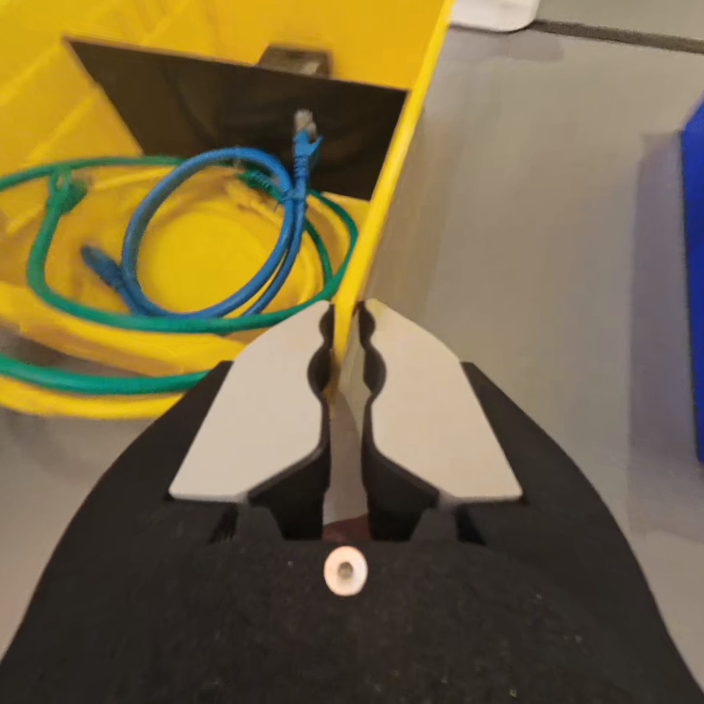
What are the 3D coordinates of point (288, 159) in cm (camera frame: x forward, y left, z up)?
(21.4, 4.0, 12.4)

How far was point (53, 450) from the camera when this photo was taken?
176 mm

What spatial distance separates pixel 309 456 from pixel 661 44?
0.49 m

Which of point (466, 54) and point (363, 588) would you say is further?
point (466, 54)

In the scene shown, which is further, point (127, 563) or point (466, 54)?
point (466, 54)

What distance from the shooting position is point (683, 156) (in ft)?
0.80

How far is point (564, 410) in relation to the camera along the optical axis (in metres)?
0.18

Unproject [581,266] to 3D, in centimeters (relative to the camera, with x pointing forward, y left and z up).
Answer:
(21.5, -14.4, 5.5)

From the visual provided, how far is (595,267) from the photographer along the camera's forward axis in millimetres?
215

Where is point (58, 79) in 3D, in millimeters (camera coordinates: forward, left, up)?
(180, 161, 150)

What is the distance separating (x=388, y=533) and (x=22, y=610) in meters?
0.16

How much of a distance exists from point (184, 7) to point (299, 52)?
0.279ft

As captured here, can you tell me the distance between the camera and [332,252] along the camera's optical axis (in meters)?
0.22

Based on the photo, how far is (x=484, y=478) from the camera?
0.223 ft

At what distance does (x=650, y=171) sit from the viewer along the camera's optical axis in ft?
0.81

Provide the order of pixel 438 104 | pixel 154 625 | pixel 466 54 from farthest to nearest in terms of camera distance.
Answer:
1. pixel 466 54
2. pixel 438 104
3. pixel 154 625

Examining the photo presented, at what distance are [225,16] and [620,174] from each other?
321 mm

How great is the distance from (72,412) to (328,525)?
110mm

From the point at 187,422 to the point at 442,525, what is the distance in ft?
0.18

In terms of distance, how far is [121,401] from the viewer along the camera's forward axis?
120mm

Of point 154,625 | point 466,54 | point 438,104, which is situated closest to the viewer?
point 154,625

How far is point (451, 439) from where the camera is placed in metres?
0.07

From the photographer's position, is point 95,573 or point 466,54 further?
point 466,54
